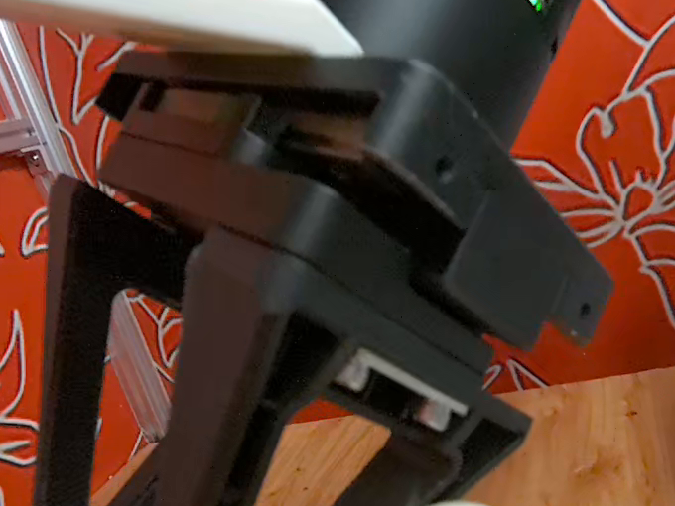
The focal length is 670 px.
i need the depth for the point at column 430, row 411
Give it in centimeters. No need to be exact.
11 cm
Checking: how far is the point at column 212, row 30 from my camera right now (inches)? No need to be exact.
4 in
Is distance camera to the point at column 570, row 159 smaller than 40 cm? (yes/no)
no
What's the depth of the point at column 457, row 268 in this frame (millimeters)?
93 mm
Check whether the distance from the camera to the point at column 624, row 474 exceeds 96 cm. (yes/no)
no
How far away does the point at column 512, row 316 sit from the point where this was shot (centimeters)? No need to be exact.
10 cm
